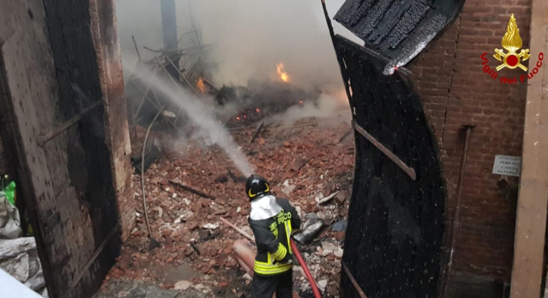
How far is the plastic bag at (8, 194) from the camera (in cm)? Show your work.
Edge pixels: (12, 180), (11, 204)
Actual size ~ 31.6 cm
Size in pixels = sqrt((12 - 11)**2 + (204 - 180)**2) = 24 px
Focal length ~ 430 px
Distance from the camera = focal length * actual size / size in pixels = 430 * 31.6 / 24 = 566.2 cm
